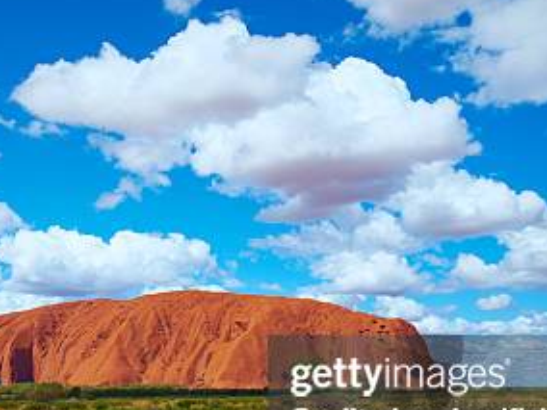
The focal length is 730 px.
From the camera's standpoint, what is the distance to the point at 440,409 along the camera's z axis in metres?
25.9

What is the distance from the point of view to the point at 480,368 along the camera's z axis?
16.5m

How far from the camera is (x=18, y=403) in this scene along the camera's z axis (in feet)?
198

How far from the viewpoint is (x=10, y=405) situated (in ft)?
185

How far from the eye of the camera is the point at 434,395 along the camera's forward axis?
35048 millimetres

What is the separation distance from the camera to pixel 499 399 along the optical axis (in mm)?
29922

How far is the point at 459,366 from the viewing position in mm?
16599

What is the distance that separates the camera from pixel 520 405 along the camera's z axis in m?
28.2
